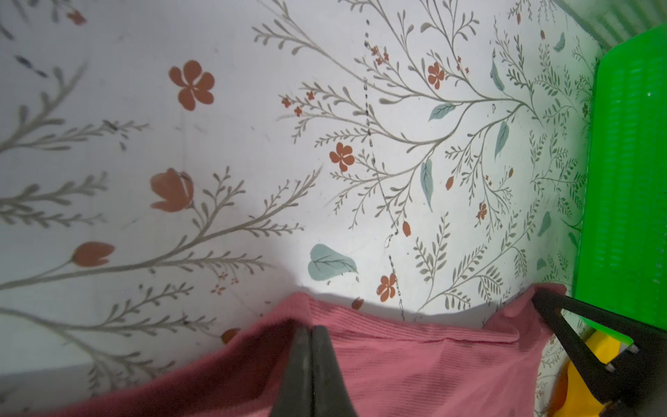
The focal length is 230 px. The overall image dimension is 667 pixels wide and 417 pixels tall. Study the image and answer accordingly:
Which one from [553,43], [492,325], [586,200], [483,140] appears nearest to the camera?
[483,140]

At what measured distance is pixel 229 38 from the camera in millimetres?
94

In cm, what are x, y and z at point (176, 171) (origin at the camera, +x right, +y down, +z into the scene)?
(-5.4, -1.2, 8.8)

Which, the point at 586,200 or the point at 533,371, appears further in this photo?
the point at 586,200

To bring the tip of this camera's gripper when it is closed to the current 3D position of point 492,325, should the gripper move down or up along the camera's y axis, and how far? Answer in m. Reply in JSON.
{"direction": "down", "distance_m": 0.043}

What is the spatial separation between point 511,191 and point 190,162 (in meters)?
0.24

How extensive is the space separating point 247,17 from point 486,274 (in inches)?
8.92

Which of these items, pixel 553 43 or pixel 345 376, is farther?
pixel 553 43

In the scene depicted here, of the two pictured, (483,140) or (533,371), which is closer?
(483,140)

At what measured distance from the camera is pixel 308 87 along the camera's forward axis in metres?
0.11

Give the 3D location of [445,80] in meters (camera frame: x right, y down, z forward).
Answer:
(0.083, -0.077, 0.151)

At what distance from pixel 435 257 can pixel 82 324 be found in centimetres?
17.8

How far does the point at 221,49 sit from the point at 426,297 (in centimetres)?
17.1

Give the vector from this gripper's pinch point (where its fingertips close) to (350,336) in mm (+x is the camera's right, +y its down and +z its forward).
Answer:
(17, 16, 31)

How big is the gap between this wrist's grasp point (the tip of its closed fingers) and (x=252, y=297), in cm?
3.3

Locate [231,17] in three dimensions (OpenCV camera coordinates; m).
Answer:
(-0.035, -0.071, 0.093)

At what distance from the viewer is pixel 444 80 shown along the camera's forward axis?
0.15 meters

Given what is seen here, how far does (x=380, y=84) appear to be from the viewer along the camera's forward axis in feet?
0.42

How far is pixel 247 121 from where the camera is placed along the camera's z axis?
3.87 inches

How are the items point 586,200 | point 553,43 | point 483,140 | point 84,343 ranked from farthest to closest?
1. point 586,200
2. point 553,43
3. point 483,140
4. point 84,343

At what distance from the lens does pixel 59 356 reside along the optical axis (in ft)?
0.25

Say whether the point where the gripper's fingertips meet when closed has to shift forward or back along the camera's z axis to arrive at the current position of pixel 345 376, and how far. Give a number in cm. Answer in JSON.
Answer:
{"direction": "forward", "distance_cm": 3.2}

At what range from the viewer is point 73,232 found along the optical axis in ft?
0.25

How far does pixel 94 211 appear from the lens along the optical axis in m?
0.08

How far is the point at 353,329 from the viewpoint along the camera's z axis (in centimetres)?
12.6
